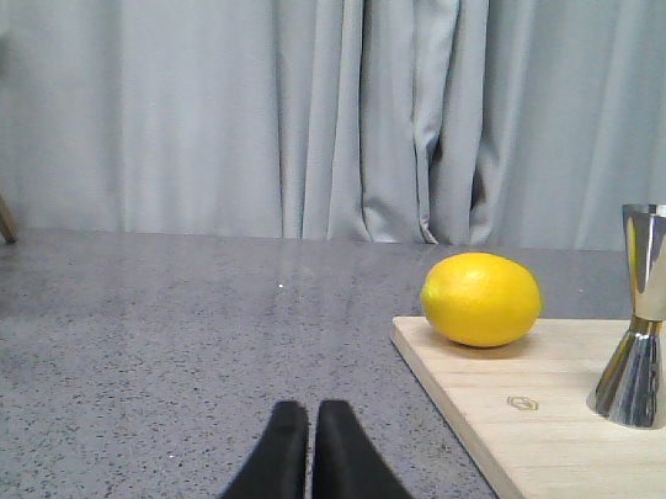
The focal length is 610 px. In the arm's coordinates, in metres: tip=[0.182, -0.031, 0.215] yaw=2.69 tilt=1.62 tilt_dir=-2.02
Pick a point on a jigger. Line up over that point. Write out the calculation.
Jigger: at (646, 317)
Where the gripper would land: below the picture
Gap right in the picture: about 0.183 m
Gap up in the picture: about 0.200 m
Picture right, in the arm's axes = (cos(yaw), sin(yaw)) = (cos(2.69), sin(2.69)) = (-0.900, 0.436)
Picture up, in the arm's axes = (-sin(yaw), cos(yaw)) = (-0.436, -0.900)
Move = gap right * picture right + gap up * picture up = 0.183 * (-0.900, 0.436) + 0.200 * (-0.436, -0.900) = (-0.252, -0.100) m
Target = tip + move = (0.182, -0.031) + (-0.252, -0.100) = (-0.070, -0.131) m
Length of the move = sqrt((-0.252)^2 + (-0.100)^2) = 0.271 m
Lined up before the move (within 0.02 m)? 0.271 >= 0.02, so no
